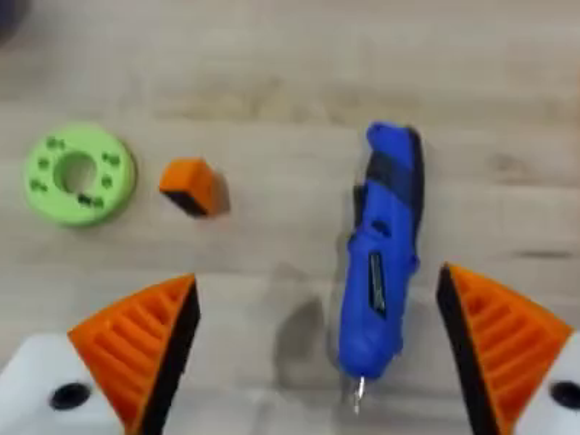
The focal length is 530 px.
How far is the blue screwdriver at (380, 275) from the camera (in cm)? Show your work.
Actual size ~ 19.6 cm
Edge pixels: (369, 380), (397, 126)
Apparent size = sqrt((397 - 369)**2 + (380 - 126)**2) = 256 px
Depth = focal length * actual size / apparent size = 530 * 19.6 / 256 = 40.6 cm
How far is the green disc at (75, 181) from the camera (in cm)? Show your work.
Actual size ~ 8.5 cm
Edge pixels: (51, 219), (108, 133)
Apparent size = sqrt((108 - 51)**2 + (219 - 133)**2) = 103 px
Depth = focal length * actual size / apparent size = 530 * 8.5 / 103 = 43.7 cm
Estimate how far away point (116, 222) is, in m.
0.45
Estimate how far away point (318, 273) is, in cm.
43.5
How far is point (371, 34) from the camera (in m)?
0.47
